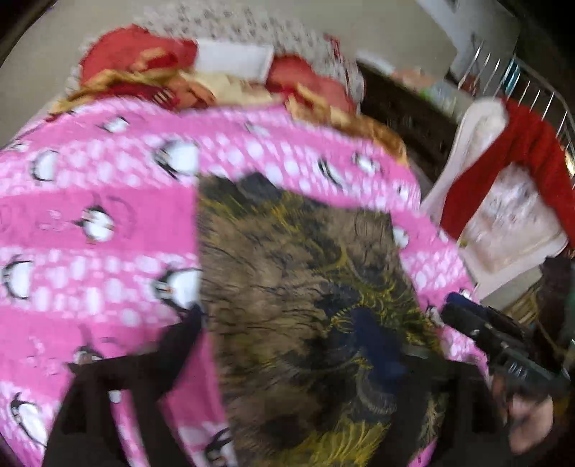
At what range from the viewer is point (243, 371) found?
0.12 m

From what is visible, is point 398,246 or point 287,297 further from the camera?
point 398,246

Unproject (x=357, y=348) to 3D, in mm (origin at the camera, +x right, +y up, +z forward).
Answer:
(60, -78, 145)

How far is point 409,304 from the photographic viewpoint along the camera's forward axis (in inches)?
7.20

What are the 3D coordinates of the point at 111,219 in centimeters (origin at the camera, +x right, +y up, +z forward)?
(-16.3, 2.5, 16.9)

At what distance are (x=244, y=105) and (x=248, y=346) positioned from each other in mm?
365

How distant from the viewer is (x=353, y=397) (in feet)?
0.38

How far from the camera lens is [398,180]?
48.9cm

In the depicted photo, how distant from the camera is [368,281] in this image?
0.19m

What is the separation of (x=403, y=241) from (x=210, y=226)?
267 mm

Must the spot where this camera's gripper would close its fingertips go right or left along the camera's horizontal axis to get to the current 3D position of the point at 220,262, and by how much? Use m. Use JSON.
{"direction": "left", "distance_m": 0.041}

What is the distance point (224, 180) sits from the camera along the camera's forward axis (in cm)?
20.0

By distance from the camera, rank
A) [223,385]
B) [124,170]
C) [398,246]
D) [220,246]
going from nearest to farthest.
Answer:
[223,385], [220,246], [124,170], [398,246]

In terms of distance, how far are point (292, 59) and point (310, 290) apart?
94.4 cm

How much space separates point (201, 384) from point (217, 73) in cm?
44.0

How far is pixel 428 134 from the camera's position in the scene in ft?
2.59

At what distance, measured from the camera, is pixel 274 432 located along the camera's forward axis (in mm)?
95

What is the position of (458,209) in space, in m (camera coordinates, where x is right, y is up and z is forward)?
(0.495, 0.099, 0.448)

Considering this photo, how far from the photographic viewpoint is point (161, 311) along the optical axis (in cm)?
14.5

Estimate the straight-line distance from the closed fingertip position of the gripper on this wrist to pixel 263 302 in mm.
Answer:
26

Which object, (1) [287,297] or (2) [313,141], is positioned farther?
(2) [313,141]

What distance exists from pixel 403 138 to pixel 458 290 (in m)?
0.95

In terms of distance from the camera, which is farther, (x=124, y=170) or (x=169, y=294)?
(x=124, y=170)

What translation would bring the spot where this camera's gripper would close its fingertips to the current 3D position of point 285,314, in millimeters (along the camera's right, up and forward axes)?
(6, -15, 22)

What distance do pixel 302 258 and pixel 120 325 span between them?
0.16 meters

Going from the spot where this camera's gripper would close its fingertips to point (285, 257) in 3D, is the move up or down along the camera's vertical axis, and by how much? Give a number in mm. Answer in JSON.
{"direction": "up", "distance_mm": 25}

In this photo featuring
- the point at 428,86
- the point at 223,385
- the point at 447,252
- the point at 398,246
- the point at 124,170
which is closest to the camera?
the point at 223,385
